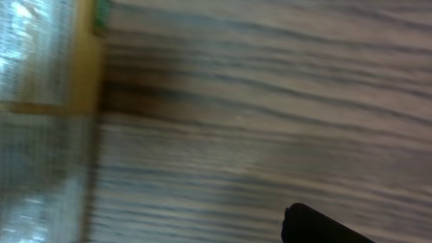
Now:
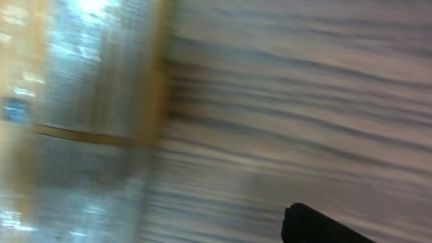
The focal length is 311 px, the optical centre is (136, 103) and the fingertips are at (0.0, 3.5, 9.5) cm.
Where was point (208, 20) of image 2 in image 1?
out of view
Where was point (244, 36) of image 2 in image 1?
[184, 0]
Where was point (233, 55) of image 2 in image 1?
[172, 18]
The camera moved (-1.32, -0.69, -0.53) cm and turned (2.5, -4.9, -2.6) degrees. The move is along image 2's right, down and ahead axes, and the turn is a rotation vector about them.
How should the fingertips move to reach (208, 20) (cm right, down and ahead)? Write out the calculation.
In image 1: out of view, so can't triangulate
Depth ≈ 12.5 cm
Right of the camera = (x − centre x) × depth / focal length = (208 − 136) × 12.5 / 311 = 2.9 cm
Down from the camera = (y − centre y) × depth / focal length = (20 − 103) × 12.5 / 311 = -3.3 cm
From the fingertips = (right, down, depth) − fingertips = (2.9, -3.3, 12.5) − (0.0, 3.5, 9.5) = (2.9, -6.8, 3.0) cm
Is that point where the fingertips would close? no
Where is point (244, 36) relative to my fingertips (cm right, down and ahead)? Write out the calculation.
In image 1: (184, 0)
Lens distortion: small
Corrected for the turn = (184, 0) rotated by (-2.5, 4.9, 2.6) degrees = (215, 16)
Parallax in x = 215 − 244 = -29 px
Pixels from centre = 215 − 136 = 79 px
Depth = (focal length × move right − pixels from centre × move ahead) / parallax = (311 × (-1.32) − 79 × (-0.53)) / (-29) = (-410.52 − (-41.87)) / (-29) = -368.65 / (-29) = 12.7 cm
Right of the camera = (x − centre x) × depth / focal length = (244 − 136) × 12.7 / 311 = 4.4 cm
Down from the camera = (y − centre y) × depth / focal length = (36 − 103) × 12.7 / 311 = -2.7 cm
From the fingertips = (right, down, depth) − fingertips = (4.4, -2.7, 12.7) − (0.0, 3.5, 9.5) = (4.4, -6.2, 3.2) cm
Is that point where the fingertips would close? no
